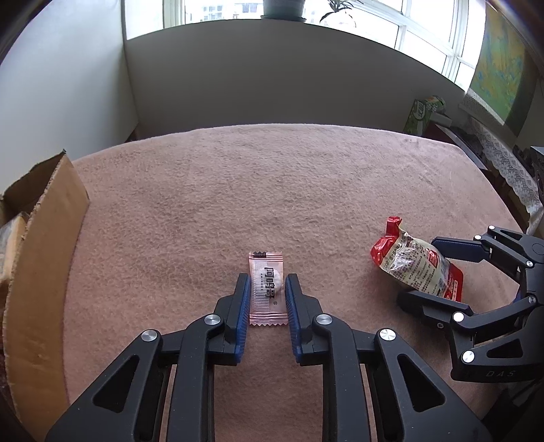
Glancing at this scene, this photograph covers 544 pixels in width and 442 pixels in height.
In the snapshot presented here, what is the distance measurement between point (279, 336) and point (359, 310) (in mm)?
54

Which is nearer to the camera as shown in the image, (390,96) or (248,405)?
(248,405)

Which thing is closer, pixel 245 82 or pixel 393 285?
pixel 393 285

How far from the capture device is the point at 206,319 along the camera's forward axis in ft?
0.25

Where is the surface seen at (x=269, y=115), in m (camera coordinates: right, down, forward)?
(0.005, -0.388, 0.660)

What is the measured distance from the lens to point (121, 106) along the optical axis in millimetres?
431

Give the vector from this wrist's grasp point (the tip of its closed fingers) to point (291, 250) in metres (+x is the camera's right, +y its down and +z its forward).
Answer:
(0.017, -0.018, 0.013)

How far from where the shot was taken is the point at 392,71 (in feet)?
1.76

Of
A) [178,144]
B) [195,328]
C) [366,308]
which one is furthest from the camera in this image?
[178,144]

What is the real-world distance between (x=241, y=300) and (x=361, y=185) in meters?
0.17

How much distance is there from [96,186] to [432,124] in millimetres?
1042

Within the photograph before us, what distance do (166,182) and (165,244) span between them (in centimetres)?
7.2

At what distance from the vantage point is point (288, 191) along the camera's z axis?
18.0 cm

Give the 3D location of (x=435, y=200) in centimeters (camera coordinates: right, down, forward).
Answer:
(20.2, -3.0, 19.2)

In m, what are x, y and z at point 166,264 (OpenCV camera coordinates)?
(-0.069, 0.026, 0.129)

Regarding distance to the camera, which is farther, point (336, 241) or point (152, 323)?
point (336, 241)

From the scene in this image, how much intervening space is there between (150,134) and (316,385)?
81.0cm

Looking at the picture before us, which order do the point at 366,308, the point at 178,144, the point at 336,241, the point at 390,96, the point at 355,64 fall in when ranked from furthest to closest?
1. the point at 390,96
2. the point at 355,64
3. the point at 178,144
4. the point at 336,241
5. the point at 366,308

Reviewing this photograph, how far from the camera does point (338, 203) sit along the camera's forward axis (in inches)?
6.88

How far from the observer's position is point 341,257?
0.466 feet

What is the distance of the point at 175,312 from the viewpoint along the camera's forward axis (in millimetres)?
110

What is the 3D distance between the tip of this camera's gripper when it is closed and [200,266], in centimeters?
4.5

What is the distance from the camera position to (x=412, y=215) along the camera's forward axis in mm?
174

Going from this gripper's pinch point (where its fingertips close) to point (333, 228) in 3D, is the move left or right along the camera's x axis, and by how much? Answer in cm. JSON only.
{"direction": "right", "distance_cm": 5.1}

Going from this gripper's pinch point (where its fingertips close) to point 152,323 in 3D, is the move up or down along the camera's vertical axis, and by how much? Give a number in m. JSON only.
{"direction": "down", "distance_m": 0.024}

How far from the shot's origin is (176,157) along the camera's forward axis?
20.4 cm

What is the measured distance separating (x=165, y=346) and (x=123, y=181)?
0.19m
